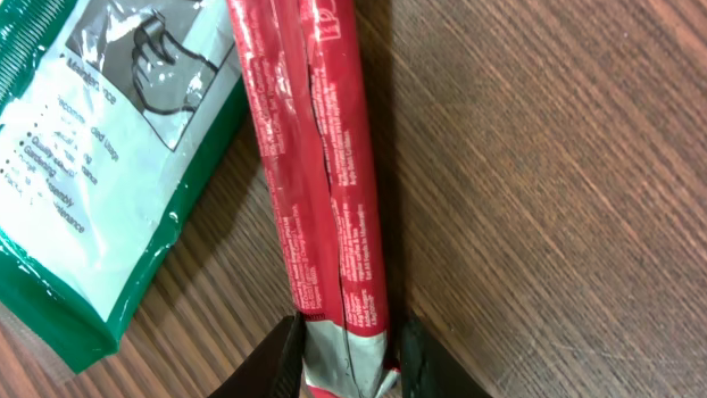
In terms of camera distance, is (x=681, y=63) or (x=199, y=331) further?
(x=199, y=331)

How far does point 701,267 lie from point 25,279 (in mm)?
178

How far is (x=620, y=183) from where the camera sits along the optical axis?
83 mm

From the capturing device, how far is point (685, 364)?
84 millimetres

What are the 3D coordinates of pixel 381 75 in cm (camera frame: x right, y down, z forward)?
(0.7, -3.2, 9.4)

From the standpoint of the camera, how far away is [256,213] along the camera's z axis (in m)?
0.11

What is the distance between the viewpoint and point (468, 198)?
0.09m

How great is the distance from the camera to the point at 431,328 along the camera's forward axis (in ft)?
0.32

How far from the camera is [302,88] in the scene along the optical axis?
8.0 cm

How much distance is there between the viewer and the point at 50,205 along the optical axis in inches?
4.27

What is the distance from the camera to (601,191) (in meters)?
0.09

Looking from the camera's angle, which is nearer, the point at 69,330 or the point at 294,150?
the point at 294,150

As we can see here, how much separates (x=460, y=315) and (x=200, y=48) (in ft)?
0.31

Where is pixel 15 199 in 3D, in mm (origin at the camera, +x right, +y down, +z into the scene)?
(-104, 0, 112)

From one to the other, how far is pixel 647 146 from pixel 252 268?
0.10 meters

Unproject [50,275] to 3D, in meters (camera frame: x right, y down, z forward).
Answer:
(-0.091, 0.023, 0.109)

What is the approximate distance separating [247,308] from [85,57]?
83 mm

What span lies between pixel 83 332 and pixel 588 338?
137 millimetres

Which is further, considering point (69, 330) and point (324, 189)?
point (69, 330)

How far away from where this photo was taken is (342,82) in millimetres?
78

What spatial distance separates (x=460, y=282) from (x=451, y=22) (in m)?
0.07
